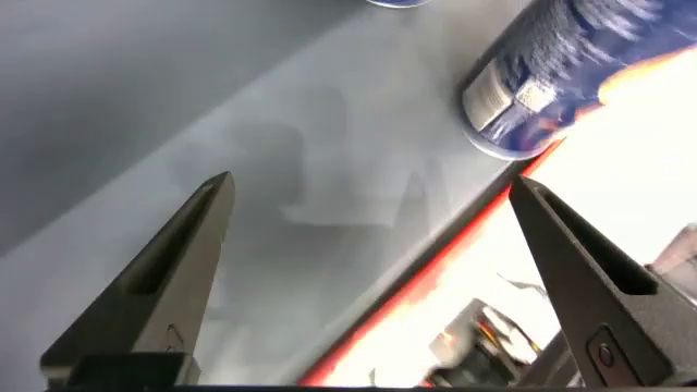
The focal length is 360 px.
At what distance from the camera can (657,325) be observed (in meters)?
0.071

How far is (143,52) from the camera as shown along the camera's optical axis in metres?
0.216

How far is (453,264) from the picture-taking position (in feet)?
0.680

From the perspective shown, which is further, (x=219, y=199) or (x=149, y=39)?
(x=149, y=39)

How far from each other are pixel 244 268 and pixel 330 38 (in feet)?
0.499

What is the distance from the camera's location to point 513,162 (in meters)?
0.218

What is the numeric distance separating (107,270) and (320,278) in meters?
0.110

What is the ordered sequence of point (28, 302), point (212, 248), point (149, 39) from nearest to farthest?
point (212, 248), point (28, 302), point (149, 39)

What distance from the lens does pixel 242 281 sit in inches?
7.41

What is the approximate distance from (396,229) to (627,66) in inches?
4.80

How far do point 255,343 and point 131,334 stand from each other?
0.399ft

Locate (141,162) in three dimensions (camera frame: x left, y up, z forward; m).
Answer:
(0.115, 0.023, 0.200)

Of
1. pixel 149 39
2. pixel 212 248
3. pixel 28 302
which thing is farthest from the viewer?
pixel 149 39

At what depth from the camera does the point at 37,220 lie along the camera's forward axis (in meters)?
0.187

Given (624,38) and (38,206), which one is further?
(38,206)

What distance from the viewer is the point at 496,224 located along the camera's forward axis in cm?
21.8

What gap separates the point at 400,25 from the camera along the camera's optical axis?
23.5 centimetres

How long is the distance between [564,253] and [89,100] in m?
0.245

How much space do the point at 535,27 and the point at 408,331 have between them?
156 mm

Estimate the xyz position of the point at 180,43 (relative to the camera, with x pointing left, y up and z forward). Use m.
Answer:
(0.102, 0.099, 0.220)

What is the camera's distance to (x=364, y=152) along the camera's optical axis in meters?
0.212

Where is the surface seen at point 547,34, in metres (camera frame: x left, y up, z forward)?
(-0.077, 0.065, 0.136)

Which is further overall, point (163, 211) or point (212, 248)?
point (163, 211)
